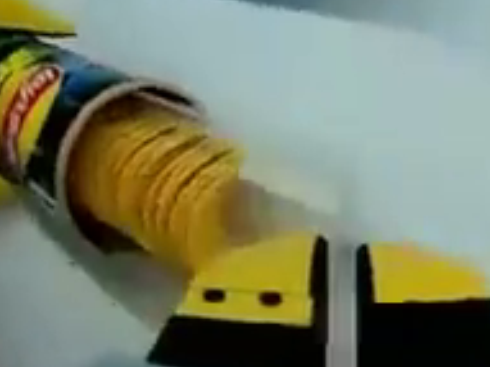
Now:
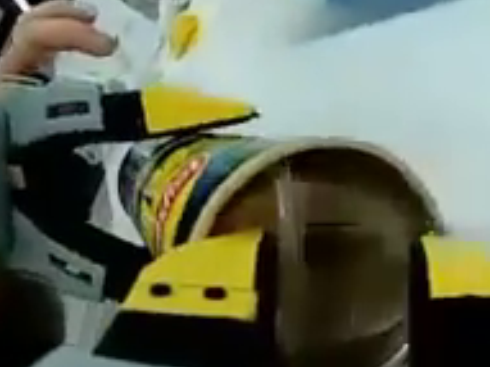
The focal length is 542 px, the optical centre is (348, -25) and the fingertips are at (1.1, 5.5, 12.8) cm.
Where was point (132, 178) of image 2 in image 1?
out of view
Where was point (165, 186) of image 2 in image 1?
[18, 84]
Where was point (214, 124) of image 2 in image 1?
[42, 33]
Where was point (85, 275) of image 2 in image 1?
out of view
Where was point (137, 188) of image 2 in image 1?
out of view
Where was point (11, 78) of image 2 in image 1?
out of view
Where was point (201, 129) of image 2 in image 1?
[31, 34]
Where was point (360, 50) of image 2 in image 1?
[169, 8]
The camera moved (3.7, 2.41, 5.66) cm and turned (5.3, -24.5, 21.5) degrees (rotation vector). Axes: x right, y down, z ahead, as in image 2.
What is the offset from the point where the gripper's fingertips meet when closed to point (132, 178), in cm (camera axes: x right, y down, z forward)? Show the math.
Same point in image 1: out of view, so can't triangulate
Depth ≈ 21.2 cm
Right of the camera ≈ -9.5 cm
Down from the camera ≈ 8.9 cm
From the fingertips = (right, down, depth) − fingertips = (-9.5, 8.9, 21.2) − (1.1, 5.5, 12.8) = (-10.6, 3.4, 8.4) cm
Between the fingers? no
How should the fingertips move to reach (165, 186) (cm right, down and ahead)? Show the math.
Same point in image 1: (18, 84)
Lens distortion: too large to triangulate
Depth ≈ 15.3 cm
Right of the camera ≈ -5.7 cm
Down from the camera ≈ 6.6 cm
From the fingertips = (right, down, depth) − fingertips = (-5.7, 6.6, 15.3) − (1.1, 5.5, 12.8) = (-6.8, 1.1, 2.5) cm
Between the fingers? no
